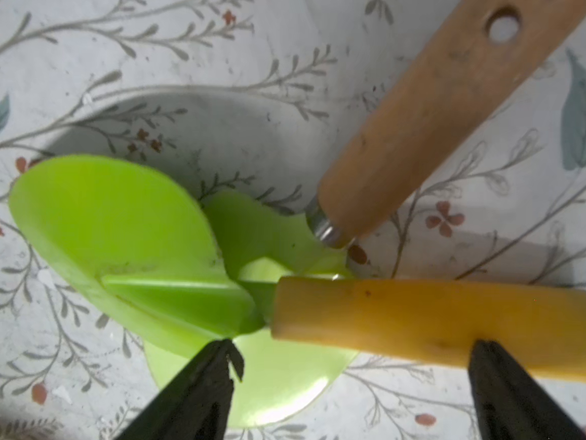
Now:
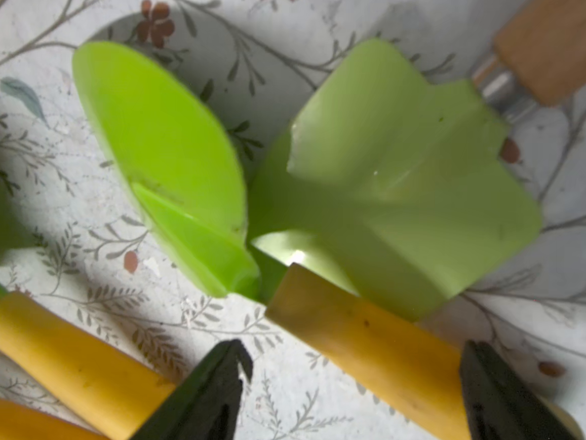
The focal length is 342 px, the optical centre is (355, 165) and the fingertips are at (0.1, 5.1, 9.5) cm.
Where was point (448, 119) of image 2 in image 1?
[298, 245]
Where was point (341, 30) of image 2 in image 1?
[205, 172]
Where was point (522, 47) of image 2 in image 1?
[332, 203]
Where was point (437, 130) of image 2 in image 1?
[293, 252]
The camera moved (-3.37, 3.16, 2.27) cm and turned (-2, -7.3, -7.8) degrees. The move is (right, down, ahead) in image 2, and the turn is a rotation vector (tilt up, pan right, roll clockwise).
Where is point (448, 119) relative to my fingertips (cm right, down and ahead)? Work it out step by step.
In image 1: (298, 245)
Lens distortion: small
Without the rotation = (298, 245) rotated by (2, 7.3, 7.8) degrees = (333, 226)
Parallax in x = 333 - 448 = -115 px
Pixels from centre = 333 - 355 = -22 px
Depth = (focal length * move right - pixels from centre * move ahead) / parallax = (342 * (-3.37) - (-22) * 2.27) / (-115) = (-1152.54 - (-49.94)) / (-115) = -1102.6 / (-115) = 9.6 cm
Right of the camera = (x - centre x) * depth / focal length = (448 - 355) * 9.6 / 342 = 2.6 cm
Down from the camera = (y - centre y) * depth / focal length = (119 - 165) * 9.6 / 342 = -1.3 cm
From the fingertips = (right, down, depth) - fingertips = (2.6, -1.3, 9.6) - (0.1, 5.1, 9.5) = (2.5, -6.4, 0.1) cm
Would closing now pinch that exact spot? no
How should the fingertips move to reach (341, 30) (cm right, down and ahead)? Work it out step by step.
In image 1: (205, 172)
Lens distortion: small
Without the rotation = (205, 172) rotated by (2, 7.3, 7.8) degrees = (255, 143)
Parallax in y = 143 - 30 = 113 px
Pixels from centre = 143 - 165 = -22 px
Depth = (focal length * move down - pixels from centre * move ahead) / parallax = (342 * 3.16 - (-22) * 2.27) / 113 = (1080.72 - (-49.94)) / 113 = 1130.66 / 113 = 10.0 cm
Right of the camera ≈ -0.4 cm
Down from the camera ≈ -3.7 cm
From the fingertips = (right, down, depth) - fingertips = (-0.4, -3.7, 10.0) - (0.1, 5.1, 9.5) = (-0.5, -8.8, 0.5) cm
Would closing now pinch that exact spot? no
